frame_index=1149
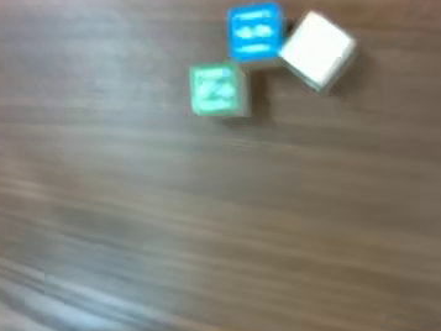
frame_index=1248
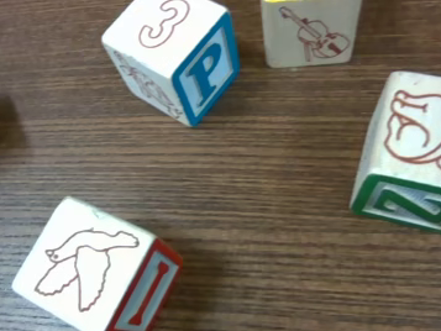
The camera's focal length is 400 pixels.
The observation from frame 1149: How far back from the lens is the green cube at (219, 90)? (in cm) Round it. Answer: roughly 25 cm
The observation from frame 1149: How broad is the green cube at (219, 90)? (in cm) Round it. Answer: roughly 4 cm
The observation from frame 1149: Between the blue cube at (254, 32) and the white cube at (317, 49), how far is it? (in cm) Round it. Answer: roughly 4 cm
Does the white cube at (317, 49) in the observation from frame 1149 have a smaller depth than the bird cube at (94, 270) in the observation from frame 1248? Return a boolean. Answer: false
